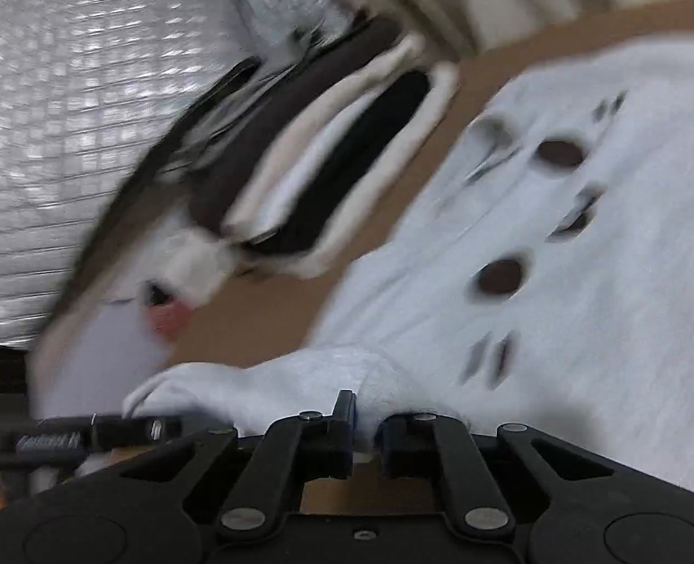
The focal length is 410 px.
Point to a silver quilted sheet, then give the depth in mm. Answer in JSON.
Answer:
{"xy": [64, 116], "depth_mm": 831}

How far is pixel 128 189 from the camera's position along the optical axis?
951mm

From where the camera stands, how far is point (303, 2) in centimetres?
107.1

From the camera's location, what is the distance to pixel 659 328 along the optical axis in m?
0.175

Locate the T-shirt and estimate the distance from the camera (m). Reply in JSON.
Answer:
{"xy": [645, 254], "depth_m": 0.206}

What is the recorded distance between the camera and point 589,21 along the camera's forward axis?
470mm

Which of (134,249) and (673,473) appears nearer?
(673,473)

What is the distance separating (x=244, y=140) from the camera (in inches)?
18.68

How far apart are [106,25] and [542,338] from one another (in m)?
1.231

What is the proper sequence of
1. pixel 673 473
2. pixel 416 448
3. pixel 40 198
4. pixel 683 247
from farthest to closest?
pixel 40 198 → pixel 683 247 → pixel 673 473 → pixel 416 448

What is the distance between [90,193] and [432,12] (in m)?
1.134

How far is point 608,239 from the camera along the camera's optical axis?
23.7 cm

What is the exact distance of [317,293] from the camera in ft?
1.636

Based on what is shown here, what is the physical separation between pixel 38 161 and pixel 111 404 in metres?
0.746

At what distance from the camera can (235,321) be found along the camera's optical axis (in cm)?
64.0

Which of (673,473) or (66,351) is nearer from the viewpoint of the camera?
(673,473)

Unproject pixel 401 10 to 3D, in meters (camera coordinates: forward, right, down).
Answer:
(1.133, 0.169, -0.900)

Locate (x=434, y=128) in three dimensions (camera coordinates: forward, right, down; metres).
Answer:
(0.574, 0.129, -0.230)

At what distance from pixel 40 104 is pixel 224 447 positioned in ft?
3.917
